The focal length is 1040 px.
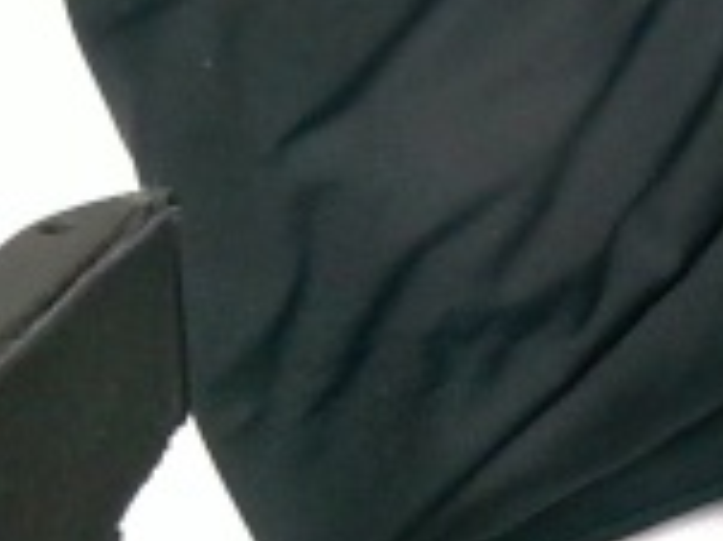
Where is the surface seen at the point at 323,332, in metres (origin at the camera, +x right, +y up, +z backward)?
(-0.005, -0.008, -0.149)

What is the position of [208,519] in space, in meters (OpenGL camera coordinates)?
(-0.020, -0.034, -0.157)

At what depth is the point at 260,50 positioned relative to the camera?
0.629 feet

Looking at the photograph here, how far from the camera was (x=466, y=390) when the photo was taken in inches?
5.02

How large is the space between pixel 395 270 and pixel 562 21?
0.175 feet

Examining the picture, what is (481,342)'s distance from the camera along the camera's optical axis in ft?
0.43

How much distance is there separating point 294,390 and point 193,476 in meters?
0.03

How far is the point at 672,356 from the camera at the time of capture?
0.396ft

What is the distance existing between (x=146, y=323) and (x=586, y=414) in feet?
0.20

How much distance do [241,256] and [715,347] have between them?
76mm

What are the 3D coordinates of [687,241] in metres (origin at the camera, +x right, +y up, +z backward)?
(0.040, 0.003, -0.123)

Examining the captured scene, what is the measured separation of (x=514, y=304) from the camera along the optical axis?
134 mm

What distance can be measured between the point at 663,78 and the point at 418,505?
0.230 feet

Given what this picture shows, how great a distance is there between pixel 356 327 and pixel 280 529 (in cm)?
2.8

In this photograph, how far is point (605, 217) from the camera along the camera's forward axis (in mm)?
136

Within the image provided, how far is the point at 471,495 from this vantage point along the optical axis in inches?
4.83

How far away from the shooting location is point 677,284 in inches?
4.81

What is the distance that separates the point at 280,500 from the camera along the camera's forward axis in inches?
5.30
